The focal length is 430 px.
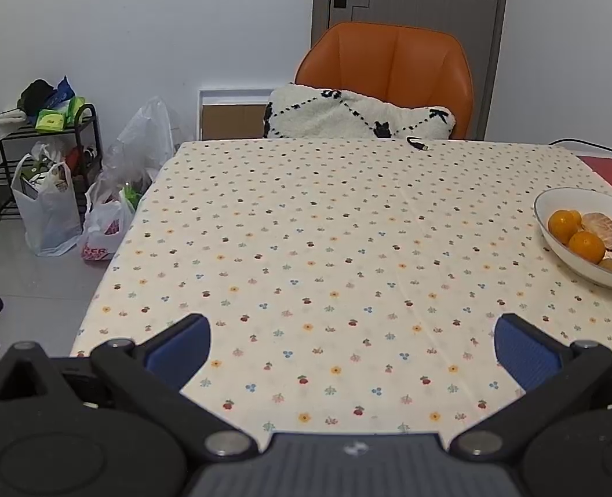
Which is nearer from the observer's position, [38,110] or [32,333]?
[32,333]

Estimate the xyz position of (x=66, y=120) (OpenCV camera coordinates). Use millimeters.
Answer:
(-1067, -530, 1629)

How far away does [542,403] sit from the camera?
0.221 feet

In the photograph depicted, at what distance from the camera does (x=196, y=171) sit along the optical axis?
58.9 cm

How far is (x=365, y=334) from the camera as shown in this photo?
344 mm

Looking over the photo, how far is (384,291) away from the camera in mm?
389

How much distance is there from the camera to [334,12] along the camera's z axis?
5.367ft

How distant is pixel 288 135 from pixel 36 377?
3.314 ft

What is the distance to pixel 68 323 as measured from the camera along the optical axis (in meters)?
1.368

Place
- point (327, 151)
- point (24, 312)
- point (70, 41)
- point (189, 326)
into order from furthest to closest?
point (70, 41) → point (24, 312) → point (327, 151) → point (189, 326)

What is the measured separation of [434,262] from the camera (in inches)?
16.78

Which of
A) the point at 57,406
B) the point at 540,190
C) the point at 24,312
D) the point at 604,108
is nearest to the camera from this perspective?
the point at 57,406

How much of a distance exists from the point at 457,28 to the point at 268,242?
1738 millimetres

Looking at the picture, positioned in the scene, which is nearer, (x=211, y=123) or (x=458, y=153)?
(x=458, y=153)

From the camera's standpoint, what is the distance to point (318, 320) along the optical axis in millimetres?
357

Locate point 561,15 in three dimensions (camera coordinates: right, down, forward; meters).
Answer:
(0.941, -0.870, 1.233)

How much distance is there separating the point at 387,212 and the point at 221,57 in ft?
4.979

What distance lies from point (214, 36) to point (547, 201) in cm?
162.8

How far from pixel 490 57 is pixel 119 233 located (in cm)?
179.3

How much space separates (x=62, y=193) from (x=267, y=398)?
5.347 feet

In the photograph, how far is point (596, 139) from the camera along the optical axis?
1174 mm

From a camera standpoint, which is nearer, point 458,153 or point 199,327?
point 199,327

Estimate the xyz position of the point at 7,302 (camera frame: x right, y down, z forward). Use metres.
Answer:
(-1.201, 0.236, 1.418)
